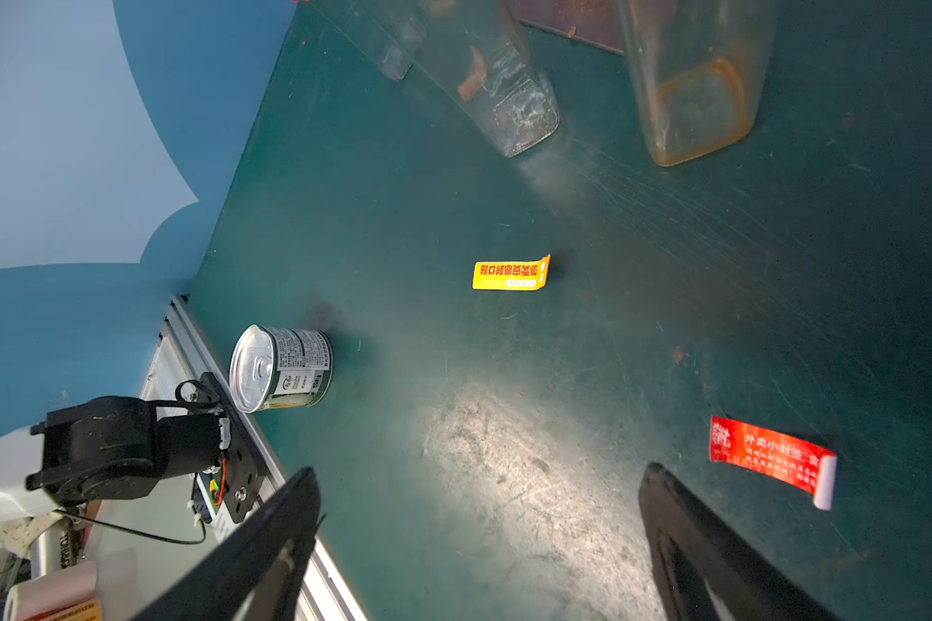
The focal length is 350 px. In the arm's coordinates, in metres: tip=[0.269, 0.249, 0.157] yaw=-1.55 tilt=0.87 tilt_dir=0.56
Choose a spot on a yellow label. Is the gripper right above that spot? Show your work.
Yellow label: at (497, 275)
Where the gripper would land: (599, 434)
Gap right in the image ≈ -0.067 m
Gap up in the image ≈ 0.107 m
Image right, in the arm's axes = (cos(yaw), sin(yaw)) = (cos(-1.55), sin(-1.55)) = (0.021, -1.000)
Image up, in the arm's axes = (-sin(yaw), cos(yaw)) = (1.000, 0.021)
Move = gap right × image right + gap up × image up = -0.067 × (0.021, -1.000) + 0.107 × (1.000, 0.021) = (0.106, 0.069) m
Target = tip + move = (0.269, 0.249) + (0.106, 0.069) = (0.375, 0.318) m
Length of the move = √(0.106² + 0.069²) = 0.126 m
Lined up (within 0.02 m)? 0.126 ≥ 0.02, so no
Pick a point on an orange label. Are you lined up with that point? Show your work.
Orange label: at (764, 450)
Where the gripper would land: (599, 434)
Gap right in the image ≈ 0.081 m
Gap up in the image ≈ -0.002 m
Image right, in the arm's axes = (cos(yaw), sin(yaw)) = (cos(-1.55), sin(-1.55)) = (0.021, -1.000)
Image up, in the arm's axes = (-sin(yaw), cos(yaw)) = (1.000, 0.021)
Move = gap right × image right + gap up × image up = 0.081 × (0.021, -1.000) + (-0.002) × (1.000, 0.021) = (0.000, -0.081) m
Target = tip + move = (0.269, 0.249) + (0.000, -0.081) = (0.269, 0.168) m
Length of the move = √(0.000² + (-0.081)²) = 0.081 m
Lined up (within 0.02 m)? 0.081 ≥ 0.02, so no
